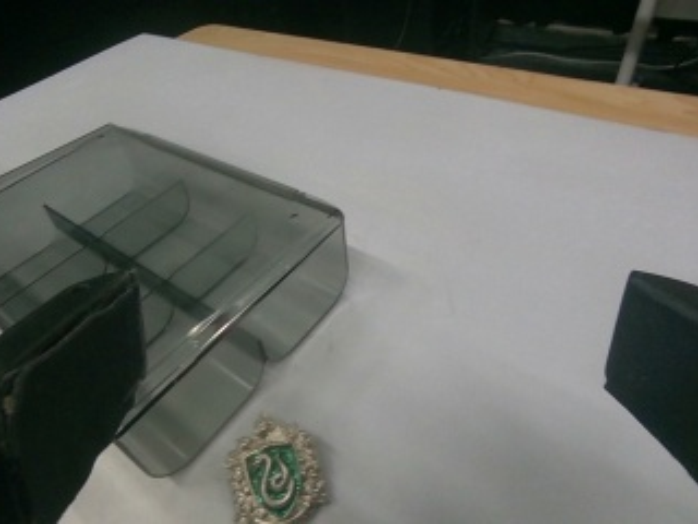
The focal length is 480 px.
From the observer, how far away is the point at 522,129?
32.6 cm

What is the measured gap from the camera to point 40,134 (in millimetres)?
399

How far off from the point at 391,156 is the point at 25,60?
20.87 inches

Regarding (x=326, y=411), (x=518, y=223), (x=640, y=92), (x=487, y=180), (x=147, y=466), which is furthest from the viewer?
(x=640, y=92)

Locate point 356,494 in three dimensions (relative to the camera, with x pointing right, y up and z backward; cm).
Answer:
(0.3, -8.3, -16.8)

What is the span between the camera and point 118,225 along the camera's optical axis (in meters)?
0.272

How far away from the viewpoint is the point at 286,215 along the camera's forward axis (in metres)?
0.214

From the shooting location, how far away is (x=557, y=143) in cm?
31.1

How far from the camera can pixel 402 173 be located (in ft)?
0.997

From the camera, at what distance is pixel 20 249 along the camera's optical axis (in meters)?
0.259

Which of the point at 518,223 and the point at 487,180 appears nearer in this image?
the point at 518,223

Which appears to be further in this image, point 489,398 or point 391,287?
point 391,287

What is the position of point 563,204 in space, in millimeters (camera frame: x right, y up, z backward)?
(119, 32, -268)

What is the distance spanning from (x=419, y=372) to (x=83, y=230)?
0.212m

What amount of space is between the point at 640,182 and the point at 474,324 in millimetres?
144

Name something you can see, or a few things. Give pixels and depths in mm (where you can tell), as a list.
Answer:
- box [138,241]
- badge [275,470]: 167 mm

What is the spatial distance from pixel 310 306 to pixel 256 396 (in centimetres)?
4.5

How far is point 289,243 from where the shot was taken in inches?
7.96
